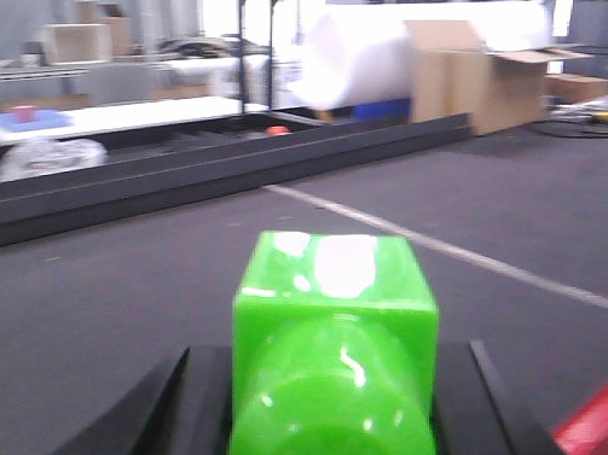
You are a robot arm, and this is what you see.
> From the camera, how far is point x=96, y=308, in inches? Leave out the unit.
32.5
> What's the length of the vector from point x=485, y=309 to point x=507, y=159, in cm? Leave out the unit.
86.9
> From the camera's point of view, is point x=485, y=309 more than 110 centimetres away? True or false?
False
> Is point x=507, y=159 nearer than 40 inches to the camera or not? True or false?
False
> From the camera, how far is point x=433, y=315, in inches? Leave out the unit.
4.1
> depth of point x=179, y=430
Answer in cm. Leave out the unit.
9.8
